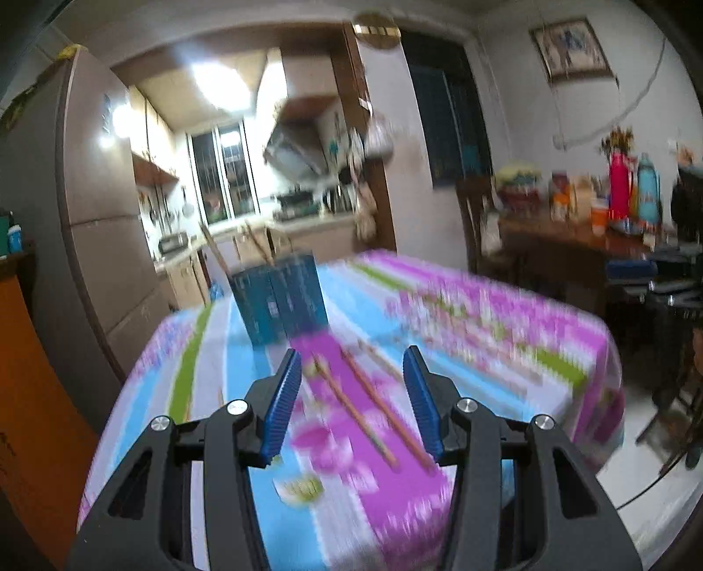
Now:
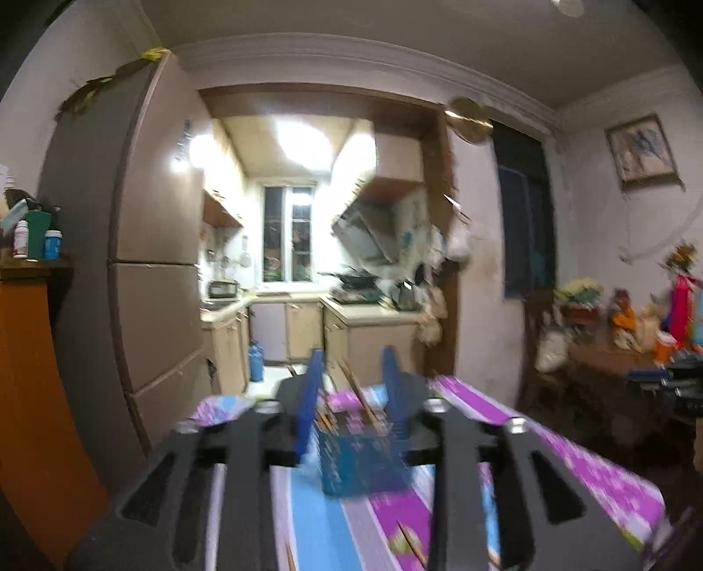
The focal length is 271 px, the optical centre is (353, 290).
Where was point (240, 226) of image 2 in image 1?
[176, 179]
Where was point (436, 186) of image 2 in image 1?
[349, 94]
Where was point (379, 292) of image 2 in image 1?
[316, 204]
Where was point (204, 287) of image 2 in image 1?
[154, 244]
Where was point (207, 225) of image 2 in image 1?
[145, 187]
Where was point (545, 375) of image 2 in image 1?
[493, 257]
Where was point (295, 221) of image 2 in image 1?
[226, 160]
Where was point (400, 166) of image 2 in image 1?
[313, 84]
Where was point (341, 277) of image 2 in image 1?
[278, 199]
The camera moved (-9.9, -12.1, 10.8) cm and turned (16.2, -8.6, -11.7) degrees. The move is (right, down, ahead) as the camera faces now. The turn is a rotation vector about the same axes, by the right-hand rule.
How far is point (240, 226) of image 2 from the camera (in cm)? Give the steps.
In image 1: (176, 179)
Lens distortion: too large to triangulate
Depth by eye ≈ 304.1 cm
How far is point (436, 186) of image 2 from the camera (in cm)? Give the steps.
In image 1: (349, 94)
Lens distortion: too large to triangulate
Depth by eye ≈ 151.6 cm
